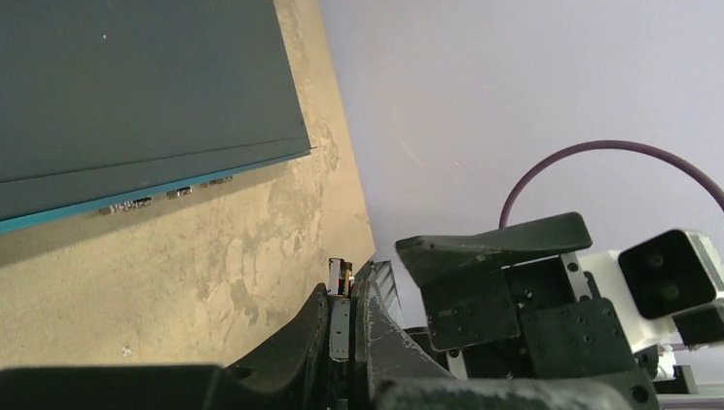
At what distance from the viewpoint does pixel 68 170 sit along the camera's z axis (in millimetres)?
206

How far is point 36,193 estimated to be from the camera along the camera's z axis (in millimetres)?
189

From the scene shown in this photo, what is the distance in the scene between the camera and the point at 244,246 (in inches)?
15.75

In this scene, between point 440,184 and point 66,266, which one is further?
point 440,184

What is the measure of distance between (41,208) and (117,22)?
12.4 cm

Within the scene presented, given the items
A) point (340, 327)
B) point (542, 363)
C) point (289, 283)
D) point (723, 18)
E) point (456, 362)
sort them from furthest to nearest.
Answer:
point (723, 18), point (289, 283), point (456, 362), point (542, 363), point (340, 327)

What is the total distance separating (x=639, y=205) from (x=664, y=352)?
454 millimetres

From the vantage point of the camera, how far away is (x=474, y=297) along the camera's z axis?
229 mm

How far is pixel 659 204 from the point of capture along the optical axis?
0.631 m

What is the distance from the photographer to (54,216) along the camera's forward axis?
0.196m

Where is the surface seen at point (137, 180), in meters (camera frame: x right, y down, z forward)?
(-0.130, -0.014, 0.244)

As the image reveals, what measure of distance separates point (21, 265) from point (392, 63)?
2.010 feet

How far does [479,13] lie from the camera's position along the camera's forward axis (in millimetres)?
663

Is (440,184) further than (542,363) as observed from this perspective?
Yes

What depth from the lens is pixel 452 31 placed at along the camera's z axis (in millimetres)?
679

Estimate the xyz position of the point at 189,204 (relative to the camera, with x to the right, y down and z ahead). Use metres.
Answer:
(-0.139, -0.001, 0.339)

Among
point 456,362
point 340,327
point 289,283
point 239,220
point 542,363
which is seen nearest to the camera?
point 340,327

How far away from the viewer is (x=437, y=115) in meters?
0.711

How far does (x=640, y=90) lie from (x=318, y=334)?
698 mm

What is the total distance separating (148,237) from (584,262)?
286 millimetres

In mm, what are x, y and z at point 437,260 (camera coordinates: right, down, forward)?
(37, 27, 201)

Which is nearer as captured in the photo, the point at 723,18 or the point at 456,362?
the point at 456,362

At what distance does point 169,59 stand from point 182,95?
0.024 meters
